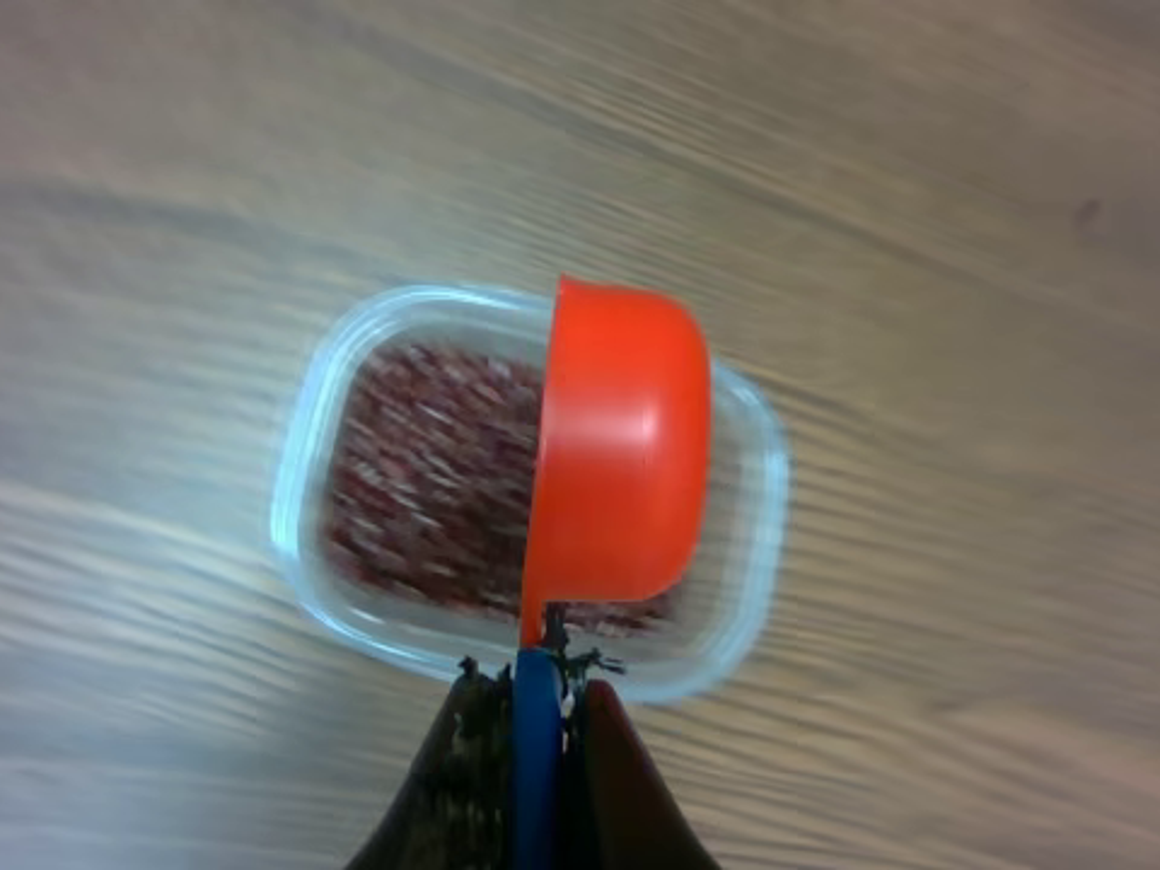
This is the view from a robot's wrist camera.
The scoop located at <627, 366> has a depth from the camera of 132 millimeters.
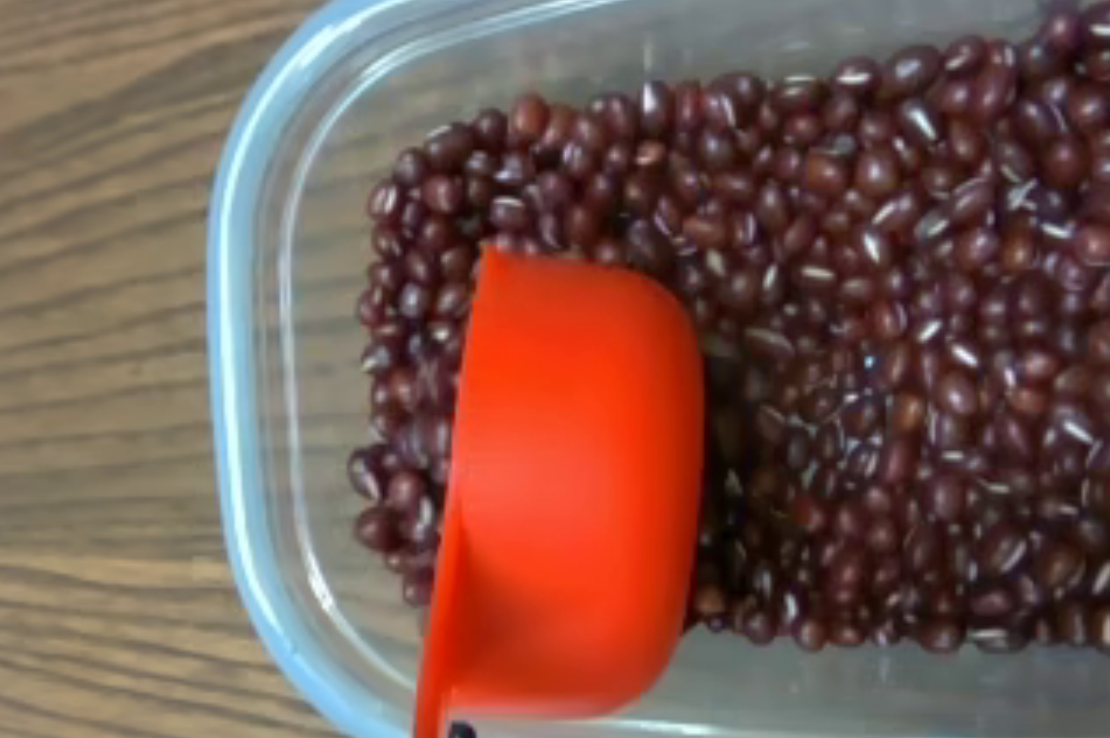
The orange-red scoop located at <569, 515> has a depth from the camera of 128 millimeters.
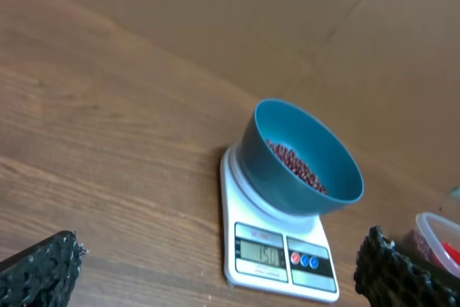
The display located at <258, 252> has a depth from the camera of 318 millimeters.
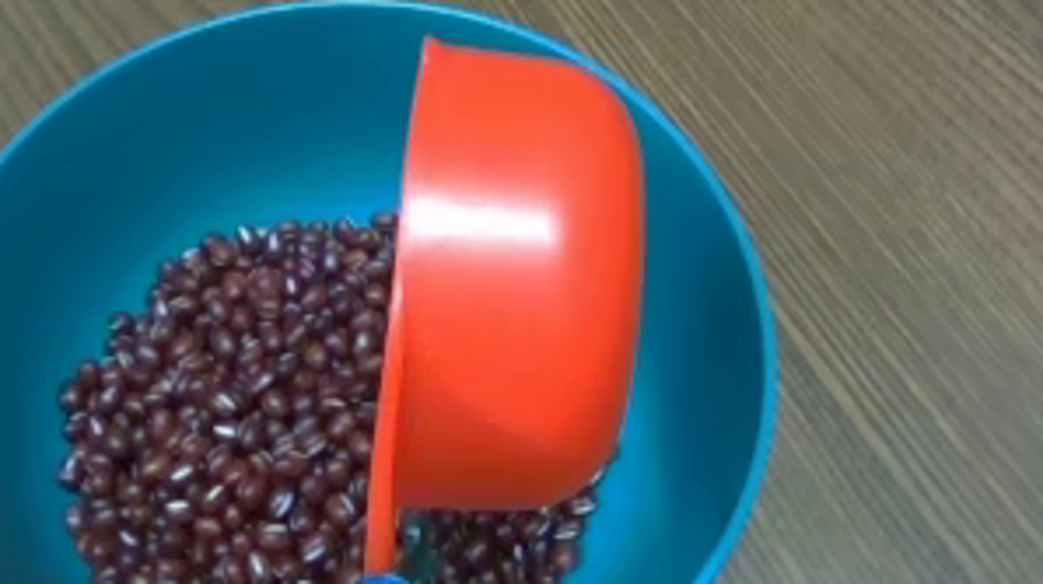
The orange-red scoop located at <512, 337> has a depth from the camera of 129 millimeters.
